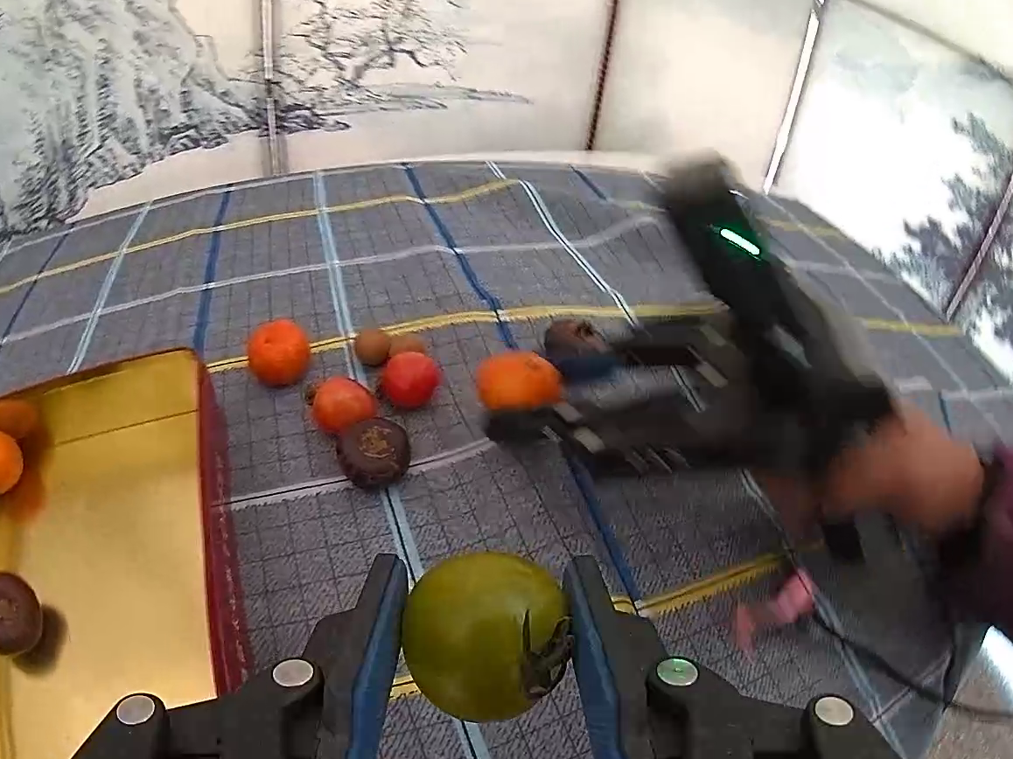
Q: If this were one lens of a stereo pair, which would show the smaller disparity between left and right images: the dark brown fruit near (370, 449) or the green fruit near (487, 642)?
A: the dark brown fruit
Q: A rope from the camera is just long enough to reach the dark brown fruit near (370, 449). Would it reach the green fruit near (487, 642) too?
A: yes
